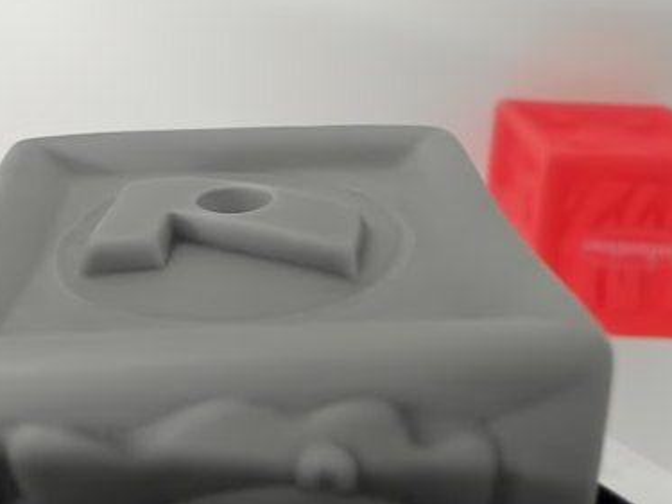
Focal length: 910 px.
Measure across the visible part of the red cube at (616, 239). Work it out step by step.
Physical size ≈ 6.9 cm
Edge pixels: (612, 332), (622, 106)
Size in pixels = √((622 - 612)² + (332 - 106)²) = 226 px
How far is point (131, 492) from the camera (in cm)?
7.1
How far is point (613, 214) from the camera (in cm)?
24.4
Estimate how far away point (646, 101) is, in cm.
28.5
